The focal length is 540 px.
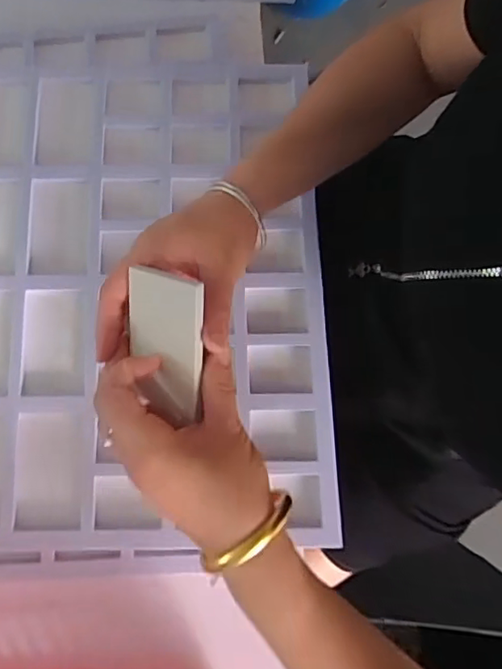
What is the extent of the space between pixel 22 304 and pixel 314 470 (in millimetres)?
287

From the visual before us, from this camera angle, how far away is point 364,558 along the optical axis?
24.89 inches

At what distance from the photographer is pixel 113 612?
523mm

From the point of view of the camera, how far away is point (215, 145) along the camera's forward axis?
48.9 cm

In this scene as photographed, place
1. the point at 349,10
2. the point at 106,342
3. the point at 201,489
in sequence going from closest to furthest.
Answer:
the point at 201,489 → the point at 106,342 → the point at 349,10

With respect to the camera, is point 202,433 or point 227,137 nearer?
point 202,433

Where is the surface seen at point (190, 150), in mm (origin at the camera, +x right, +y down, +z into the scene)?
(-58, -176, 485)

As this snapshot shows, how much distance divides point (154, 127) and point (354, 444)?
0.353 metres

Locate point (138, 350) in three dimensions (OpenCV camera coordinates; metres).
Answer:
(-0.074, 0.008, 0.354)

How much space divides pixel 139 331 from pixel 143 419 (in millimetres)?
62

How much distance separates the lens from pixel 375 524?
2.040 feet

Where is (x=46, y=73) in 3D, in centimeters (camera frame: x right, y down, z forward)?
(-19.8, -25.1, 46.0)

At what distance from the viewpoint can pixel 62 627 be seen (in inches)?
20.38

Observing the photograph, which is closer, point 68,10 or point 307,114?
point 307,114

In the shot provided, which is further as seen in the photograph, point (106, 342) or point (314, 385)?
point (314, 385)

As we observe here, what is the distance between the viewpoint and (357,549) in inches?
24.72

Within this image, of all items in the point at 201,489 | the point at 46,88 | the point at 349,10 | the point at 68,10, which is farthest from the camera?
the point at 349,10

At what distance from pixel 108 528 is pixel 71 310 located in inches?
7.06

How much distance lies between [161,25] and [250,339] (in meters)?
0.338

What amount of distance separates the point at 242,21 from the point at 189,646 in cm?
60.7

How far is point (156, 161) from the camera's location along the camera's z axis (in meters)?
0.477

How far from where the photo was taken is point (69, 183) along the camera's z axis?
0.468 meters

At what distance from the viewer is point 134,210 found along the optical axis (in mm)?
476
